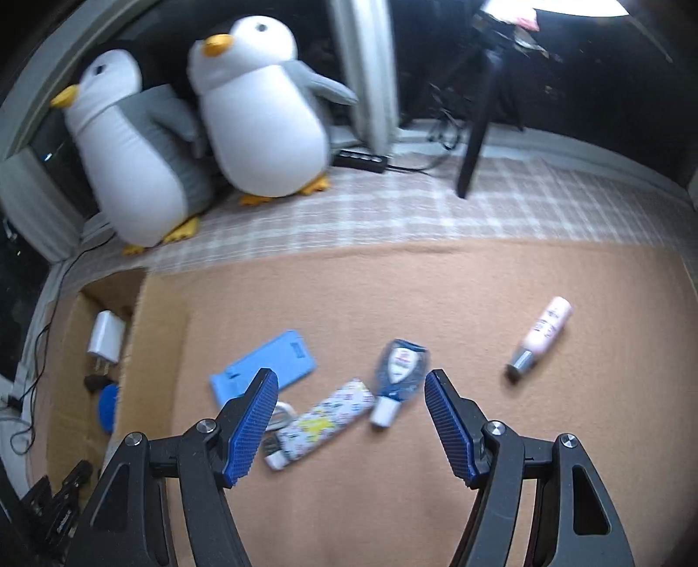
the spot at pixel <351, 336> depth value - 19.2 cm
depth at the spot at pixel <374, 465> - 14.9 cm
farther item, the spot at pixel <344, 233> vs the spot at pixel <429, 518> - the spot at pixel <344, 233>
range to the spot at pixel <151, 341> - 16.2 cm
